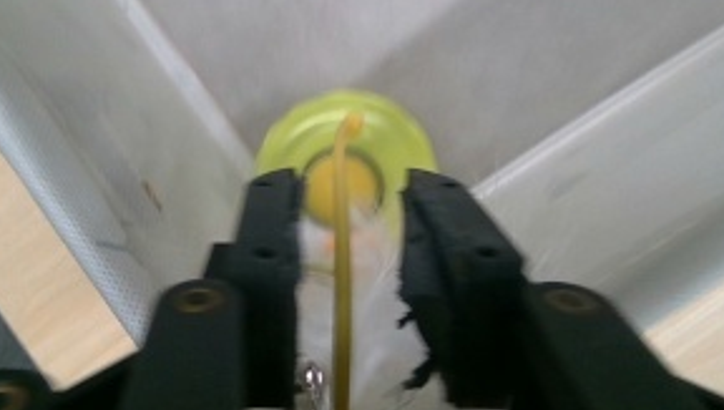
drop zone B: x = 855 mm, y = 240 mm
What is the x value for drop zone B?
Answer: The x value for drop zone B is 855 mm.
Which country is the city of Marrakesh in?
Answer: Marrakesh is in Morocco.
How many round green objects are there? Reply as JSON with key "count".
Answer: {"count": 1}
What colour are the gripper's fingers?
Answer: Black
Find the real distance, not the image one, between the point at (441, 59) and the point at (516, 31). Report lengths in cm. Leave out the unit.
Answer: 4.0
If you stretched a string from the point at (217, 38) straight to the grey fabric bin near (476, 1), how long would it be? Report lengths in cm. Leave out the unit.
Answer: 14.0
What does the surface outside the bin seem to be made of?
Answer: It seems to be made of light-coloured wood.
